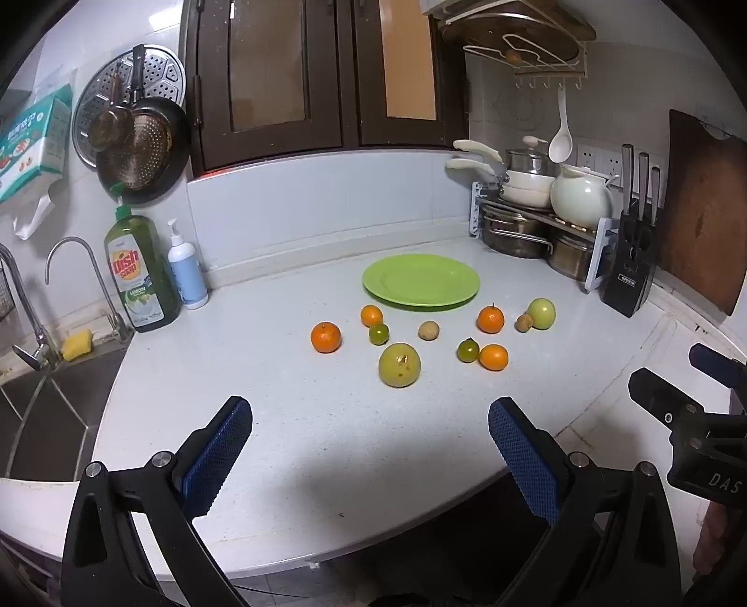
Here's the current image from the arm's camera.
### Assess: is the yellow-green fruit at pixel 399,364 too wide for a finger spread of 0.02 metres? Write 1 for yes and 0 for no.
1

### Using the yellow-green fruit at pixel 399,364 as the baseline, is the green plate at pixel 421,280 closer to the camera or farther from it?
farther

